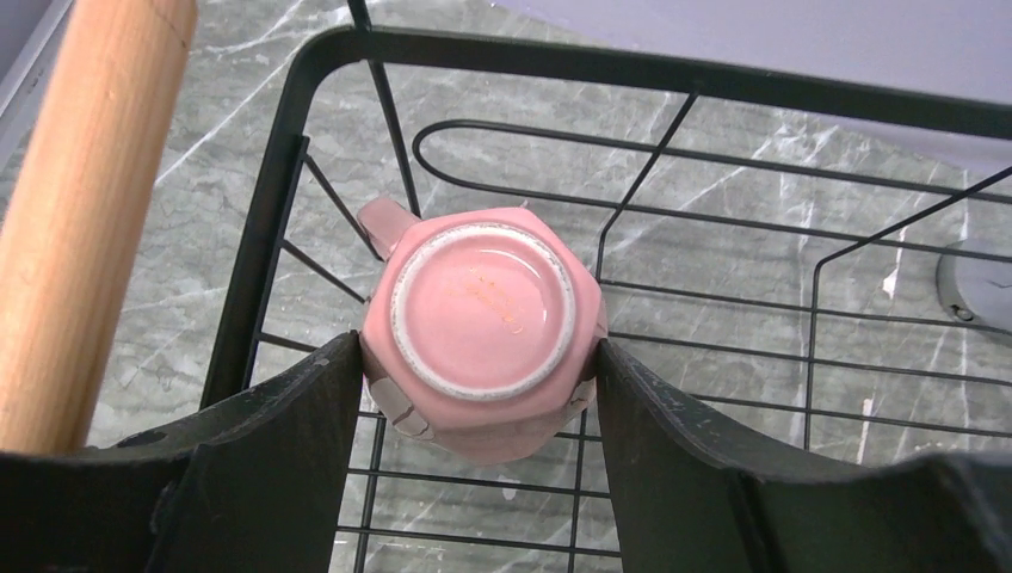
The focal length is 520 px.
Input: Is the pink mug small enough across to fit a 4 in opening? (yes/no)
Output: Yes
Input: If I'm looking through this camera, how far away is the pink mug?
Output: About 5.2 in
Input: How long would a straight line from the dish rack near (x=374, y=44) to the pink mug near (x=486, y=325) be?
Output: About 3.9 in
